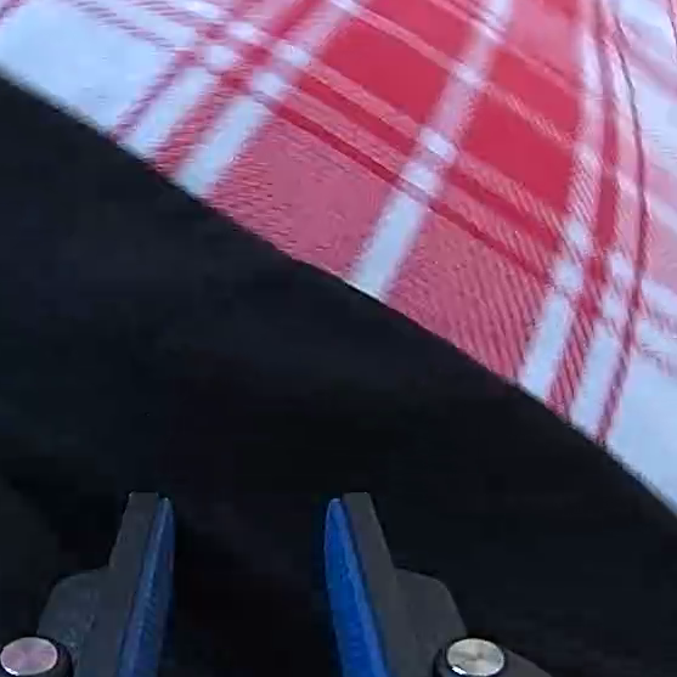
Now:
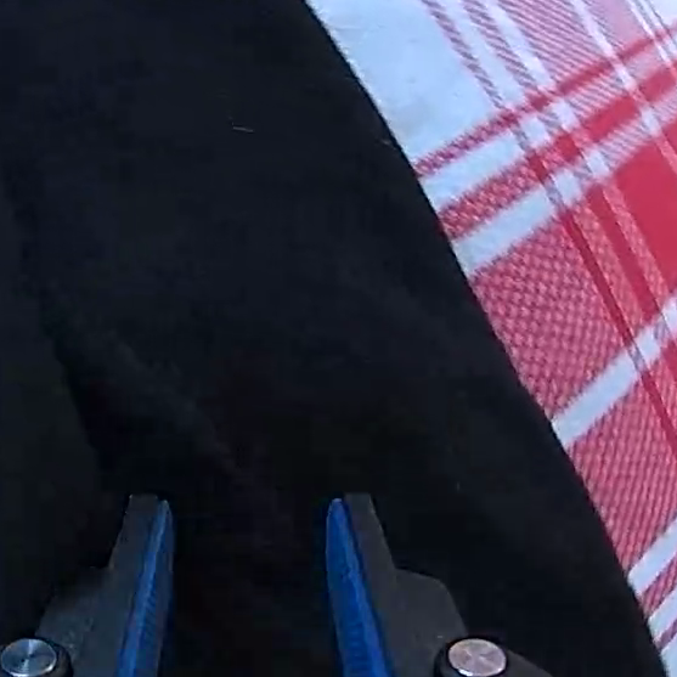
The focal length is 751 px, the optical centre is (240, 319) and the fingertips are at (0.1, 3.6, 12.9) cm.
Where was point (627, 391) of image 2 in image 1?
[421, 225]
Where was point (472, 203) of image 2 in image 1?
[179, 138]
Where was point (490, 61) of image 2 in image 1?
[155, 22]
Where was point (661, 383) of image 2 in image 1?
[458, 205]
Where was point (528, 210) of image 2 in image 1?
[238, 120]
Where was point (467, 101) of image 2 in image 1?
[142, 62]
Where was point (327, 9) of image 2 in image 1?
out of view
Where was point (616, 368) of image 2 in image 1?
[397, 210]
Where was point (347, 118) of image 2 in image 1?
[37, 126]
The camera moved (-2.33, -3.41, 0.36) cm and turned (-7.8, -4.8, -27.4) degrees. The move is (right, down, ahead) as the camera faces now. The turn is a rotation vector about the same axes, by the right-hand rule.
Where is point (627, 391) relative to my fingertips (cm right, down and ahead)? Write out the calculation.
Match in image 1: (421, 225)
Lens distortion: noticeable, but triangulation still works here
Corrected for the turn = (421, 225) rotated by (7.8, 4.8, 27.4) degrees = (540, 233)
Shift in y = 233 - 391 = -158 px
Pixels from centre = 233 - 319 = -86 px
Depth = (focal length · move down - pixels from centre · move ahead) / shift = (751 · (-3.41) - (-86) · 0.36) / (-158) = (-2560.91 - (-30.96)) / (-158) = -2529.95 / (-158) = 16.0 cm
Right of the camera ≈ 9.2 cm
Down from the camera ≈ 1.7 cm
From the fingertips = (right, down, depth) - fingertips = (9.2, 1.7, 16.0) - (0.1, 3.6, 12.9) = (9.1, -1.9, 3.1) cm
Is that point where the fingertips would close? no
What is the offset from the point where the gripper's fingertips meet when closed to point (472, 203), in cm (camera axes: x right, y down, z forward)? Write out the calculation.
Match in image 1: (179, 138)
Lens distortion: small
Corrected for the turn = (179, 138) rotated by (7.8, 4.8, 27.4) degrees = (357, 36)
Shift in y = 36 - 203 = -167 px
Pixels from centre = 36 - 319 = -283 px
Depth = (focal length · move down - pixels from centre · move ahead) / shift = (751 · (-3.41) - (-283) · 0.36) / (-167) = (-2560.91 - (-101.88)) / (-167) = -2459.03 / (-167) = 14.7 cm
Right of the camera ≈ 4.7 cm
Down from the camera ≈ -2.4 cm
From the fingertips = (right, down, depth) - fingertips = (4.7, -2.4, 14.7) - (0.1, 3.6, 12.9) = (4.6, -6.0, 1.8) cm
Is that point where the fingertips would close? no
